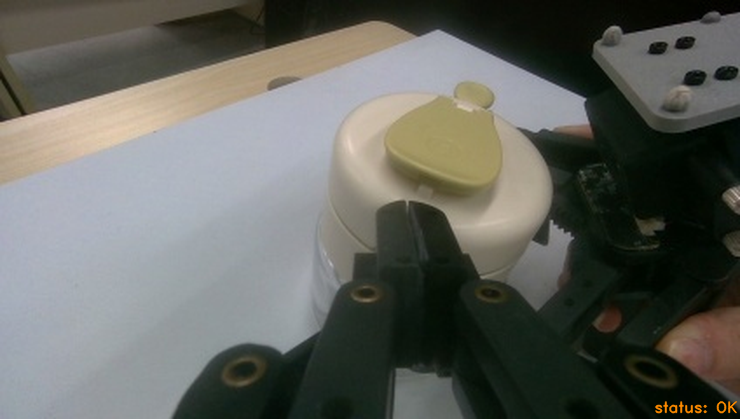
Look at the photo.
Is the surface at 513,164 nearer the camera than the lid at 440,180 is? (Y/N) N
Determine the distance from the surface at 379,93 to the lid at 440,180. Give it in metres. 0.312
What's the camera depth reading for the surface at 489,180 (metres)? 0.092
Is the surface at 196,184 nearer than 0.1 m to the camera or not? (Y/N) N
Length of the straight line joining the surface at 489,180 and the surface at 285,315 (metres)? 0.148
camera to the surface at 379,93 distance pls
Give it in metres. 0.383
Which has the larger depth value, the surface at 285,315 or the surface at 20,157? surface at 20,157
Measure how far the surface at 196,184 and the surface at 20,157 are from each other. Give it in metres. 0.140
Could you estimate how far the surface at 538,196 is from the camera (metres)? 0.114
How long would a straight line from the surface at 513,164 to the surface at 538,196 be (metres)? 0.012
